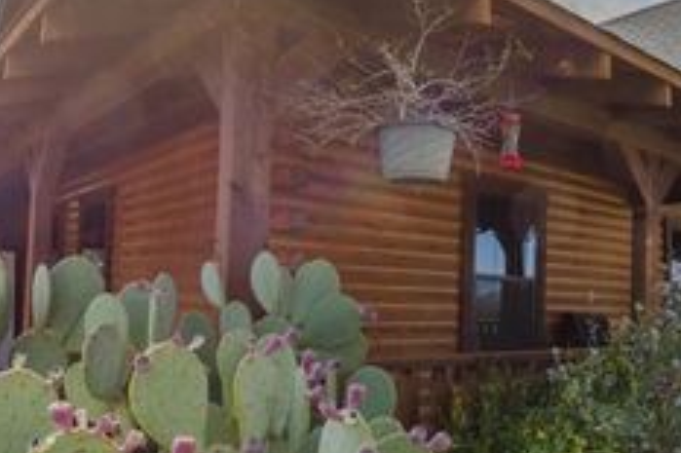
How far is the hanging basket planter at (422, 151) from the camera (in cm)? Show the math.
Edge pixels: (378, 151), (454, 151)
True size ≈ 36.0 cm
Size in the image = 454 - 378 = 76 px
Focal length ≈ 740 px
Distance = focal length * true size / size in the image = 740 * 36.0 / 76 = 350.5 cm
